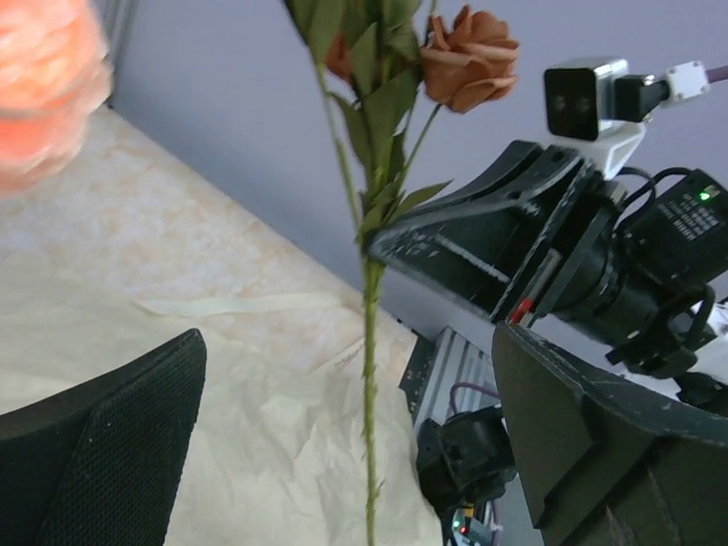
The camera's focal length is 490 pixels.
Which edge of the image, right or left, should be trimmed inward to remove the bouquet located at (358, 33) while keeping the brown rose located at (469, 56)?
left
To help someone find the bouquet, should I tell them to look right of the brown rose located at (469, 56) in the image?
no
